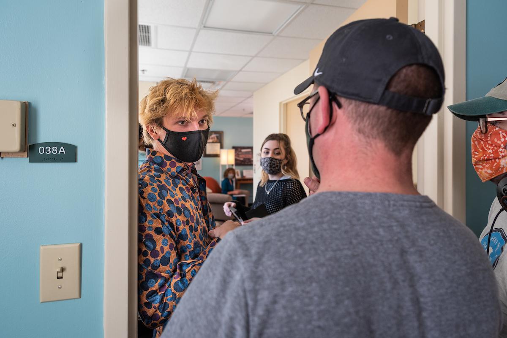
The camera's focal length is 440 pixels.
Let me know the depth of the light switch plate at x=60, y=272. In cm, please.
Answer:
89.5 centimetres.
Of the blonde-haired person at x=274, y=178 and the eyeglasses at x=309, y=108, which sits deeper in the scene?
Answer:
The blonde-haired person.
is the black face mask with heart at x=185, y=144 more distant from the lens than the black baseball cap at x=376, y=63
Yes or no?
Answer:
Yes.
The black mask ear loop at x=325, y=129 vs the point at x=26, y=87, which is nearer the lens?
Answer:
The black mask ear loop at x=325, y=129.
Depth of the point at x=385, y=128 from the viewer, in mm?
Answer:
628 millimetres.
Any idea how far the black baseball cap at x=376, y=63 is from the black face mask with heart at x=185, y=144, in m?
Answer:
0.709 metres.
